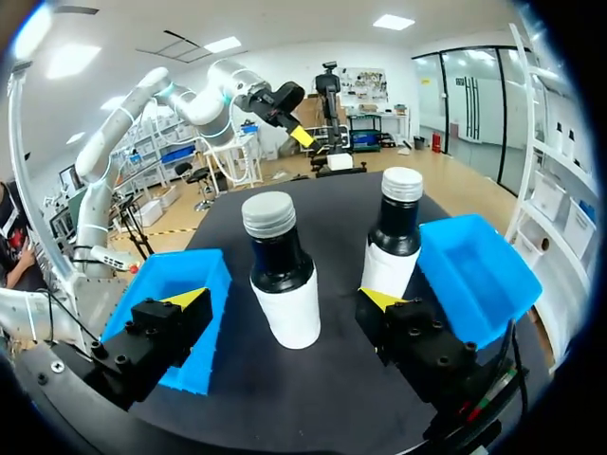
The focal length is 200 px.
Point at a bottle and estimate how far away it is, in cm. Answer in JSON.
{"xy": [283, 274], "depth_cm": 15.7}
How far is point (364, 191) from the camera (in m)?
0.578
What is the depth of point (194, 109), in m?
0.398
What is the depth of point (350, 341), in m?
0.222
